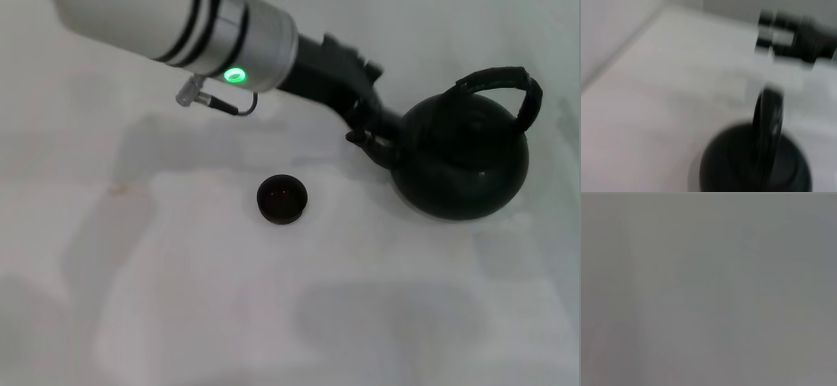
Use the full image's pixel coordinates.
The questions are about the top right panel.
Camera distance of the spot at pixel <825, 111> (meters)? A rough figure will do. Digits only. 0.55
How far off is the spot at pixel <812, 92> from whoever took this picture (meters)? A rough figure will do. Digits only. 0.59
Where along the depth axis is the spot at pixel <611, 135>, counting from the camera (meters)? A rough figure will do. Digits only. 0.45
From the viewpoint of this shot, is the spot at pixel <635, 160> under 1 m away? Yes
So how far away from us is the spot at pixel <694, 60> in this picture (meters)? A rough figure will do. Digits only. 0.64
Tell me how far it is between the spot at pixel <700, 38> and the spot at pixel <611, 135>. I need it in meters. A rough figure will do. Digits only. 0.39
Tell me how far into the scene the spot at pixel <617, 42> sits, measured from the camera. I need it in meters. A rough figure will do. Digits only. 0.63
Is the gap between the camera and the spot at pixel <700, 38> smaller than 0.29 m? No
